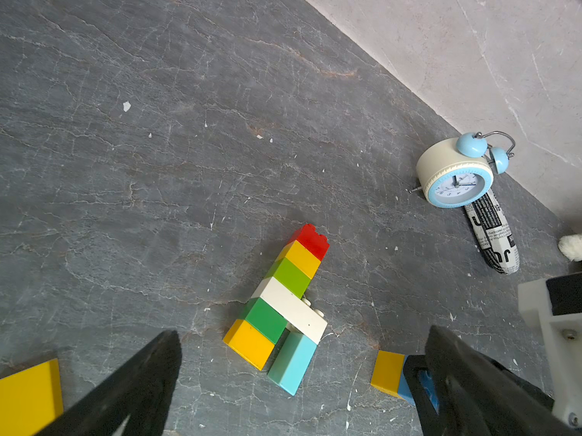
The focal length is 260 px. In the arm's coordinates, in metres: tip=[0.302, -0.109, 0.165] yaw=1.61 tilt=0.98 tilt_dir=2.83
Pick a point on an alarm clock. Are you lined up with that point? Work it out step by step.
Alarm clock: pixel (455, 167)
Going straight down, the gripper lands at: (231, 337)
Error right in the image ≈ 0.242 m
Error up in the image ≈ 0.175 m
Image right, in the arm's axes = (cos(yaw), sin(yaw)) = (cos(1.61), sin(1.61)) = (-0.039, 0.999)
Image up, in the arm's axes = (-sin(yaw), cos(yaw)) = (-0.999, -0.039)
Move = error right × image right + error up × image up = 0.242 × (-0.039, 0.999) + 0.175 × (-0.999, -0.039) = (-0.184, 0.235) m
Goal = tip + move = (0.302, -0.109) + (-0.184, 0.235) = (0.118, 0.126) m
Length of the move = √((-0.184)² + 0.235²) = 0.298 m
Lined up (within 0.02 m)? 0.298 ≥ 0.02, so no
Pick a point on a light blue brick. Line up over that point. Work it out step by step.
Light blue brick: pixel (291, 364)
Going straight down, the gripper lands at: (231, 337)
Error right in the image ≈ 0.048 m
Error up in the image ≈ -0.018 m
Image right, in the arm's axes = (cos(yaw), sin(yaw)) = (cos(1.61), sin(1.61)) = (-0.039, 0.999)
Image up, in the arm's axes = (-sin(yaw), cos(yaw)) = (-0.999, -0.039)
Move = error right × image right + error up × image up = 0.048 × (-0.039, 0.999) + (-0.018) × (-0.999, -0.039) = (0.016, 0.049) m
Goal = tip + move = (0.302, -0.109) + (0.016, 0.049) = (0.318, -0.060) m
Length of the move = √(0.016² + 0.049²) = 0.052 m
Lined up to begin with (within 0.02 m)? 0.052 ≥ 0.02, so no
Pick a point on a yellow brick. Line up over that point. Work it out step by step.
Yellow brick: pixel (244, 340)
Going straight down, the gripper lands at: (231, 337)
Error right in the image ≈ 0.011 m
Error up in the image ≈ -0.001 m
Image right, in the arm's axes = (cos(yaw), sin(yaw)) = (cos(1.61), sin(1.61)) = (-0.039, 0.999)
Image up, in the arm's axes = (-sin(yaw), cos(yaw)) = (-0.999, -0.039)
Move = error right × image right + error up × image up = 0.011 × (-0.039, 0.999) + (-0.001) × (-0.999, -0.039) = (0.001, 0.011) m
Goal = tip + move = (0.302, -0.109) + (0.001, 0.011) = (0.303, -0.098) m
Length of the move = √(0.001² + 0.011²) = 0.011 m
Lined up to begin with (within 0.02 m)? 0.011 < 0.02, so yes
